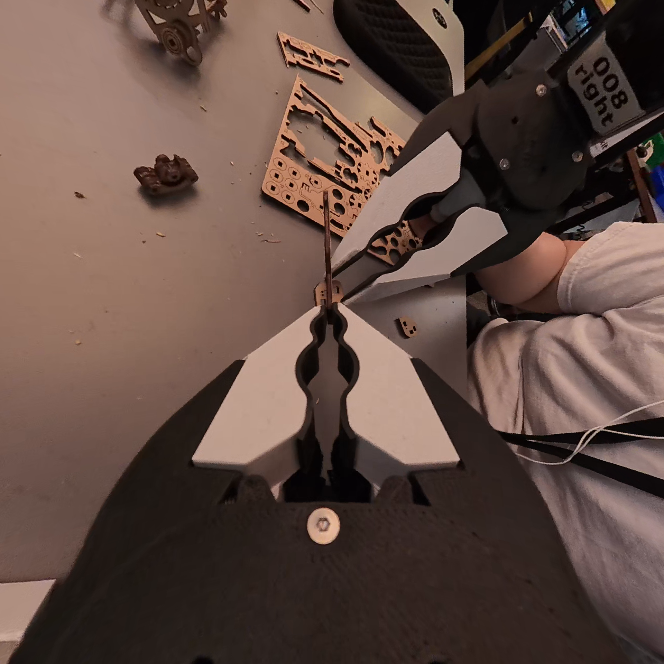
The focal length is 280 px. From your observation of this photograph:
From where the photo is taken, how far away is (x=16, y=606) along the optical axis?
0.091 meters

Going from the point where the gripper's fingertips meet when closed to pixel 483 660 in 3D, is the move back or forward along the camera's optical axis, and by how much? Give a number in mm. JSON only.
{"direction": "back", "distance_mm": 116}

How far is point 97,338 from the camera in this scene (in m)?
0.134

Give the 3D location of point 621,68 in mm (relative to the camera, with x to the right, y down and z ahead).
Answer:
(124, -113, 119)

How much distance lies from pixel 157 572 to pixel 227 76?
28.9 cm

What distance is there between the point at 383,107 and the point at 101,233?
0.315 metres

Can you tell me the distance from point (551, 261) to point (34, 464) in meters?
0.442

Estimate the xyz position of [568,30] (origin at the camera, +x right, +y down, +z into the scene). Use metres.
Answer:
(2.649, -3.382, 3.122)

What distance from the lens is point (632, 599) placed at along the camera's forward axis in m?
0.215

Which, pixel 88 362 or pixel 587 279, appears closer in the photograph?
pixel 88 362

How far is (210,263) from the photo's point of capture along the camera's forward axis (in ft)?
0.559

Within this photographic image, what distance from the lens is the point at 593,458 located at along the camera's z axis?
238 mm

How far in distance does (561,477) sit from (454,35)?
2.233 ft

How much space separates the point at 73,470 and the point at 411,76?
0.457 m

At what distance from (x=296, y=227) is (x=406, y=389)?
168 millimetres

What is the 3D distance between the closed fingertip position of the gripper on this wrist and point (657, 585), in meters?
0.314

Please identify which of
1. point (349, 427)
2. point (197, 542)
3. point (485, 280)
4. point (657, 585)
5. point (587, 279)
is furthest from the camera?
point (485, 280)

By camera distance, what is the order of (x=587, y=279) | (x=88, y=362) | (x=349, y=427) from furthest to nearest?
1. (x=587, y=279)
2. (x=88, y=362)
3. (x=349, y=427)

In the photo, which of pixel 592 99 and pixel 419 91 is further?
pixel 419 91

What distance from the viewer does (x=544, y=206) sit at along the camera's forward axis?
0.515 feet

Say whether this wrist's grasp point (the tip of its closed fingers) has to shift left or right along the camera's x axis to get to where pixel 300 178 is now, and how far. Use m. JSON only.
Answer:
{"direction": "left", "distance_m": 0.024}

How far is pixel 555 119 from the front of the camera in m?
0.152

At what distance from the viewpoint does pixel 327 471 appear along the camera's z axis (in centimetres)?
17.8

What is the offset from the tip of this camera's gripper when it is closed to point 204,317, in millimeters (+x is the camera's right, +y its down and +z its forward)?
(-73, 6, 9)

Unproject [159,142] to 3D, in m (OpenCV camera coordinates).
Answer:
(-0.106, -0.117, 0.172)

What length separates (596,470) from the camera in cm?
23.4

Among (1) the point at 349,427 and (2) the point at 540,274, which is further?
(2) the point at 540,274
